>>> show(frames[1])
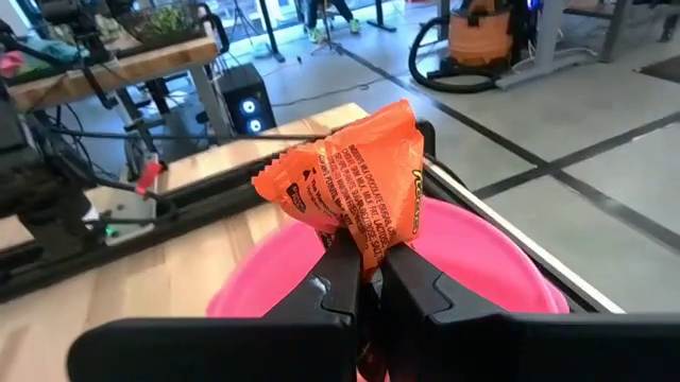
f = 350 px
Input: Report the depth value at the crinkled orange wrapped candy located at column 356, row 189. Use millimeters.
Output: Approx. 92 millimetres.
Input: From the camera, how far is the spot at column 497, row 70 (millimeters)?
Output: Approx. 2580 millimetres.
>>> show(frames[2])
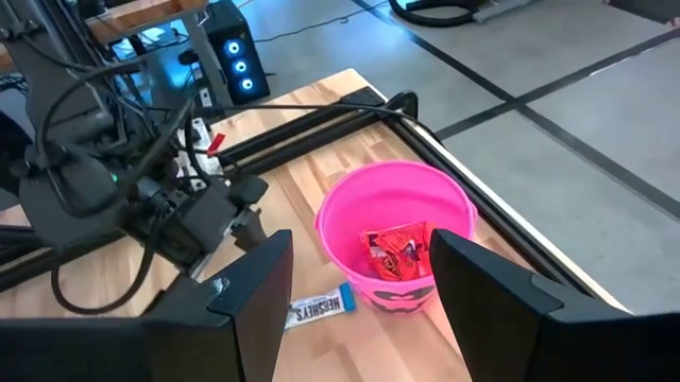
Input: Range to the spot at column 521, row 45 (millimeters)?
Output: Approx. 2193 millimetres.
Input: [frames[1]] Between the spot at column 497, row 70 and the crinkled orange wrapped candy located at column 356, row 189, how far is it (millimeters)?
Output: Approx. 2895 millimetres.
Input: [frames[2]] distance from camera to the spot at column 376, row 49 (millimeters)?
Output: Approx. 2403 millimetres.
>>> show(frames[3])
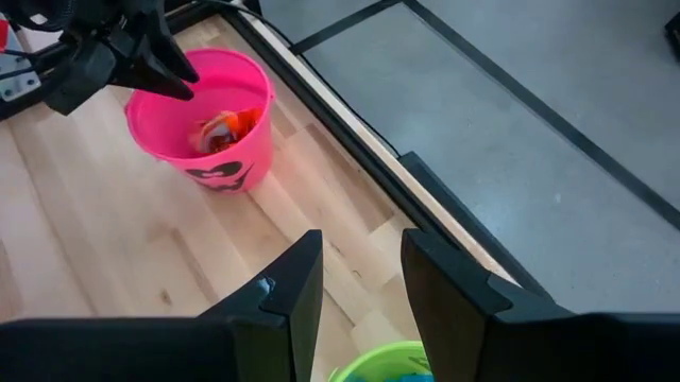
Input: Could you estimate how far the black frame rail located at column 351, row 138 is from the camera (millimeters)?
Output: Approx. 451 millimetres.
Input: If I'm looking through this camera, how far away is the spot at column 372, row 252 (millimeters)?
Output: Approx. 401 millimetres.
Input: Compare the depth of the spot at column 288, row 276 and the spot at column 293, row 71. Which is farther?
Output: The spot at column 293, row 71.
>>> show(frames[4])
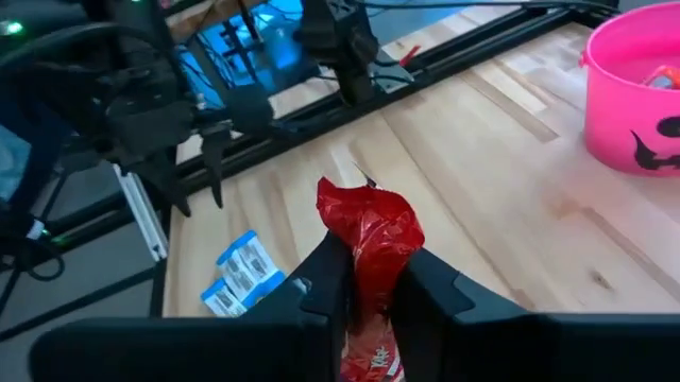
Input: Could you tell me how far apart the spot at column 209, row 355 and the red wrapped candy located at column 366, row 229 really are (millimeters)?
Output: Approx. 57 millimetres.
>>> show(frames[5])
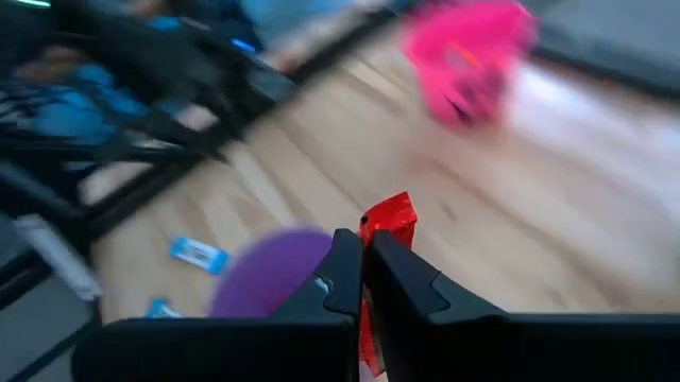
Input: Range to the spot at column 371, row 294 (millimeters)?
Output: Approx. 96 millimetres.
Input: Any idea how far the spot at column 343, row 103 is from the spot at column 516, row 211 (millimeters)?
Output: Approx. 326 millimetres.
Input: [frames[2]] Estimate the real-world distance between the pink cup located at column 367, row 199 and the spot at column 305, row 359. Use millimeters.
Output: Approx. 186 millimetres.
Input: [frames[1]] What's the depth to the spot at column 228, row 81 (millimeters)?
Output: Approx. 1946 millimetres.
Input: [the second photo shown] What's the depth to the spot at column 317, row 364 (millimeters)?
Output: Approx. 362 millimetres.
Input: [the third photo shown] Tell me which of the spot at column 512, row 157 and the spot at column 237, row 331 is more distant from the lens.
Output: The spot at column 512, row 157.
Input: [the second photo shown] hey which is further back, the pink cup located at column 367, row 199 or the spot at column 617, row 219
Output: The spot at column 617, row 219.
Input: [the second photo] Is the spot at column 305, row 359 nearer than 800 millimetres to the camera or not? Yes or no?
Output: Yes.
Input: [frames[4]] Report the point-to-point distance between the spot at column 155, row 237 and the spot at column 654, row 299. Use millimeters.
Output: Approx. 567 millimetres.
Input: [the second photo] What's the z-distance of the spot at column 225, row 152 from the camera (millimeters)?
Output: Approx. 582 millimetres.
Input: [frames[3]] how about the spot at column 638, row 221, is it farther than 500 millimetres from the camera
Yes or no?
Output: Yes.
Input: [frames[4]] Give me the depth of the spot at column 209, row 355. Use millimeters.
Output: Approx. 34 millimetres.
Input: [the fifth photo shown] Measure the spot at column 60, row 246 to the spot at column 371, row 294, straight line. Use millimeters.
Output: Approx. 596 millimetres.
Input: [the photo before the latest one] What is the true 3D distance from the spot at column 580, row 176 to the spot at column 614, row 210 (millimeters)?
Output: Approx. 52 millimetres.
